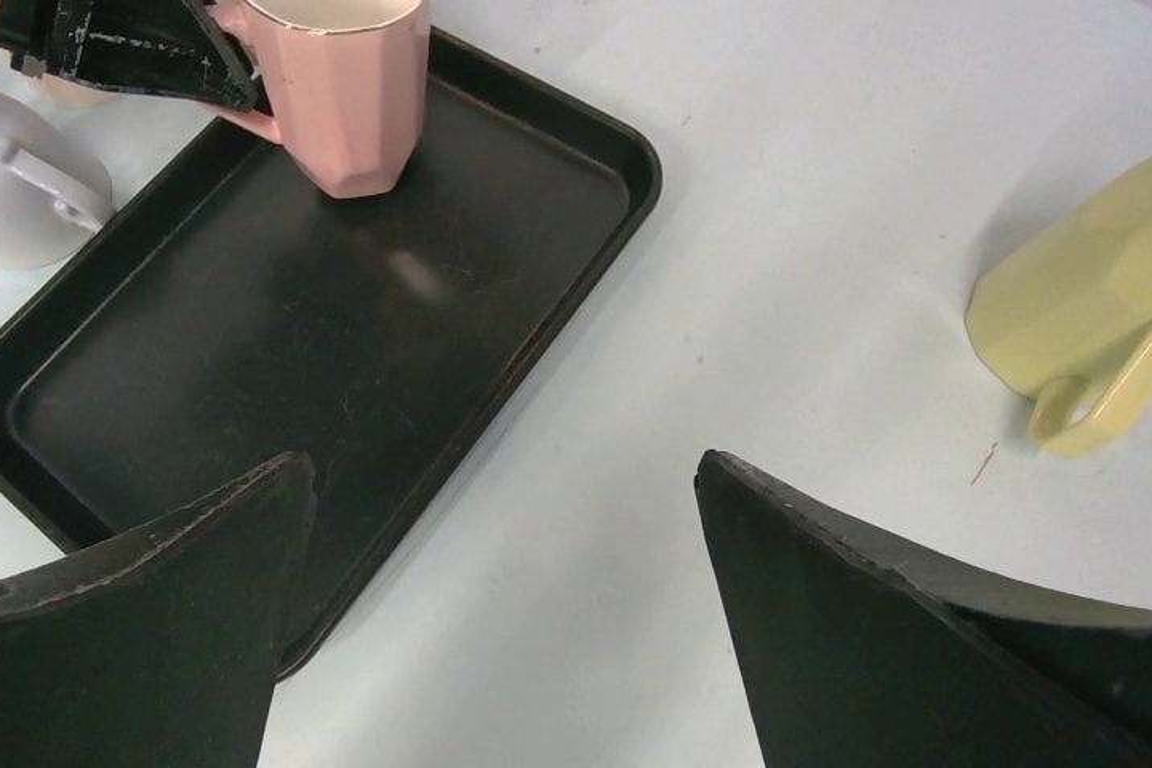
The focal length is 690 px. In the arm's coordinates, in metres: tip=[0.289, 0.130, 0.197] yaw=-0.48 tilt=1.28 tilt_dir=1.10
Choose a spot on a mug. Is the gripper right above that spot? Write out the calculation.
Mug: at (1072, 311)
Where the gripper would land: (530, 576)
Error right in the image ≈ 0.230 m
Error up in the image ≈ 0.096 m
Image right, in the arm's axes = (cos(yaw), sin(yaw)) = (cos(-0.48), sin(-0.48)) = (0.887, -0.462)
Image up, in the arm's axes = (-sin(yaw), cos(yaw)) = (0.462, 0.887)
Move = error right × image right + error up × image up = 0.230 × (0.887, -0.462) + 0.096 × (0.462, 0.887) = (0.248, -0.021) m
Goal = tip + move = (0.289, 0.130) + (0.248, -0.021) = (0.537, 0.109) m
Distance to move = √(0.248² + (-0.021)²) = 0.249 m
Lined up (within 0.02 m)? 0.249 ≥ 0.02, so no
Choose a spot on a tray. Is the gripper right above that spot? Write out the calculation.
Tray: at (277, 319)
Where the gripper would land: (530, 576)
Error right in the image ≈ -0.134 m
Error up in the image ≈ 0.136 m
Image right, in the arm's axes = (cos(yaw), sin(yaw)) = (cos(-0.48), sin(-0.48)) = (0.887, -0.462)
Image up, in the arm's axes = (-sin(yaw), cos(yaw)) = (0.462, 0.887)
Move = error right × image right + error up × image up = -0.134 × (0.887, -0.462) + 0.136 × (0.462, 0.887) = (-0.056, 0.183) m
Goal = tip + move = (0.289, 0.130) + (-0.056, 0.183) = (0.233, 0.313) m
Distance to move = √((-0.056)² + 0.183²) = 0.191 m
Lined up (within 0.02 m)? 0.191 ≥ 0.02, so no
